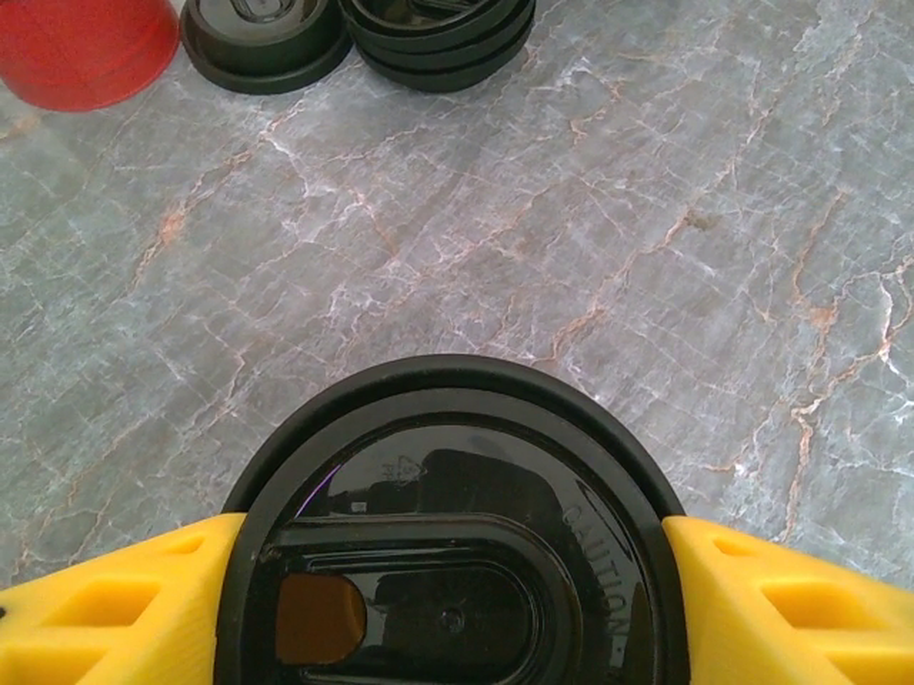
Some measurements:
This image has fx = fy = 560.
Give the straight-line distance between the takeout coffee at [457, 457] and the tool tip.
16 millimetres.

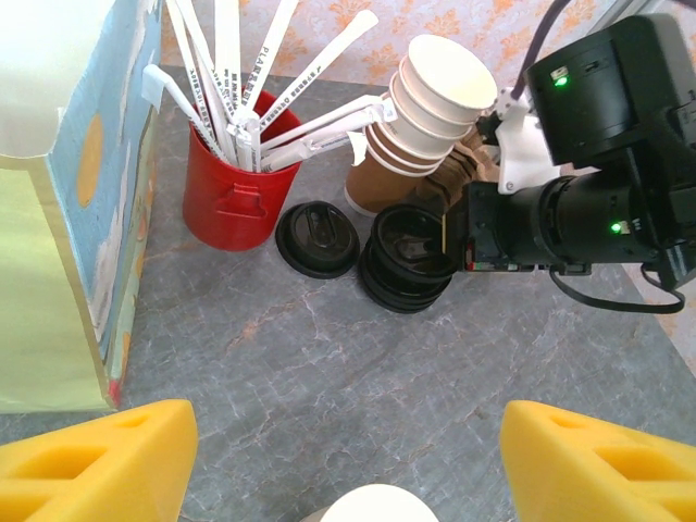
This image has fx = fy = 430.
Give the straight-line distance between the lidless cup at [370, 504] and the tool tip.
175 millimetres.

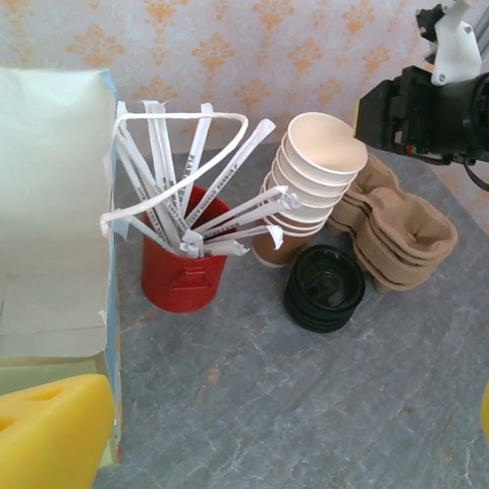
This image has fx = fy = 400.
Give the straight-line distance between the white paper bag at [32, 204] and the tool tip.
347 millimetres.

